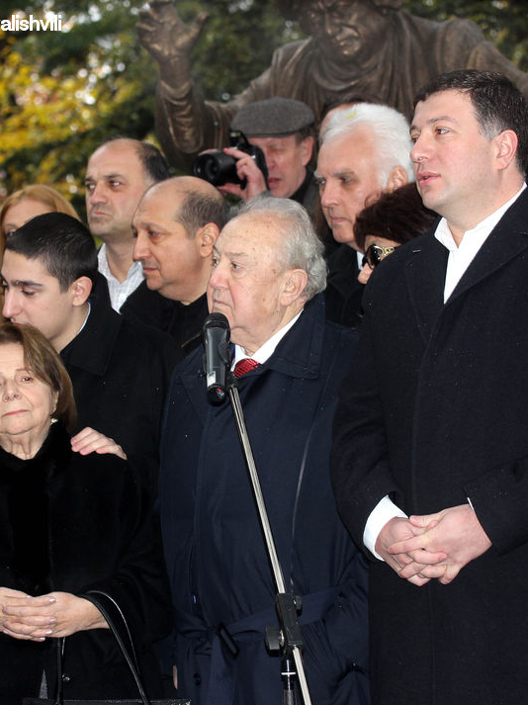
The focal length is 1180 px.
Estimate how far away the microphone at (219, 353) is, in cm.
291.2
